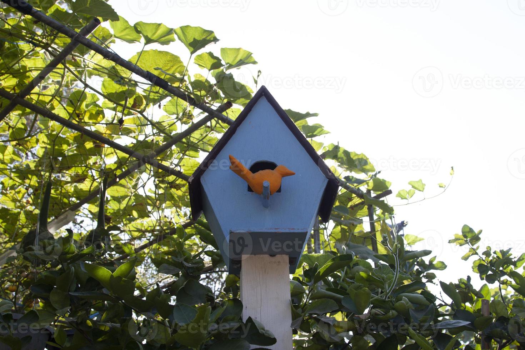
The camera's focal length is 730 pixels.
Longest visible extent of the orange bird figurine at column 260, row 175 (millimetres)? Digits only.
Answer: 108
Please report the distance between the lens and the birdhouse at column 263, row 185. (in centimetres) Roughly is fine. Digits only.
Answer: 121
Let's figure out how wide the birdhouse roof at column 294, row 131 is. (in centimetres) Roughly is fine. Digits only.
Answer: 26
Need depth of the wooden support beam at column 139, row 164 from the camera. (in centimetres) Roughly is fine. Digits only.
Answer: 202
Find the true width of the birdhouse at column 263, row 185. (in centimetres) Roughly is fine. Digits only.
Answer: 26
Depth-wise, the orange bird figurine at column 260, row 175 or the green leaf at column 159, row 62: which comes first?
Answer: orange bird figurine
